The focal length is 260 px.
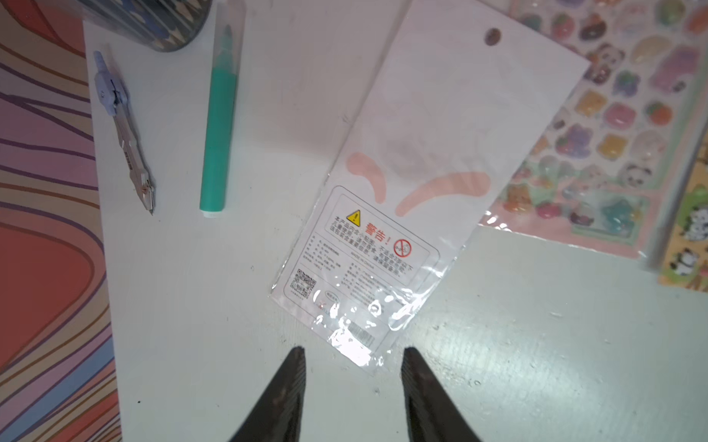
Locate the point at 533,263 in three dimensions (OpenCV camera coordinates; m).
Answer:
(0.108, 0.024, 0.156)

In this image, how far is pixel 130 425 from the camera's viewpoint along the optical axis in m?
0.289

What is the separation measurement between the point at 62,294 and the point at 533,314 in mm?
408

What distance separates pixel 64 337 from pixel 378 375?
31.9cm

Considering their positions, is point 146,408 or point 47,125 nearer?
point 47,125

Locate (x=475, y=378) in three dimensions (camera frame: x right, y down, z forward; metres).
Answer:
(0.083, 0.102, 0.178)

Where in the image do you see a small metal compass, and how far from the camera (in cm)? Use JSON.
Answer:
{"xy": [122, 124], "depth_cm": 20.5}

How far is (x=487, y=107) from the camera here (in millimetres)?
147

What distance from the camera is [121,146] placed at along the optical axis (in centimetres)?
21.1

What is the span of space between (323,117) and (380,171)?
0.052 m

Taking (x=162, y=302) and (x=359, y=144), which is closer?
(x=359, y=144)

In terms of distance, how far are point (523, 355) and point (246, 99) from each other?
247mm

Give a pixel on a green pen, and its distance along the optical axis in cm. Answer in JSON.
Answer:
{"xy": [217, 124], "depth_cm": 17.9}

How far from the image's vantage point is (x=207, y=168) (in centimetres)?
18.6

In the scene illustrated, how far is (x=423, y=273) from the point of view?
0.569 ft

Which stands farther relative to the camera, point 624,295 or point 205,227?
point 205,227

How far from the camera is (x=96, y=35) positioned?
206 mm

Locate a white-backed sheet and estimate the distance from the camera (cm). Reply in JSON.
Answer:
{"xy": [399, 172], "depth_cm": 16.5}

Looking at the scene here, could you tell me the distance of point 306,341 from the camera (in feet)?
0.677

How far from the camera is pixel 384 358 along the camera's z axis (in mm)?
192
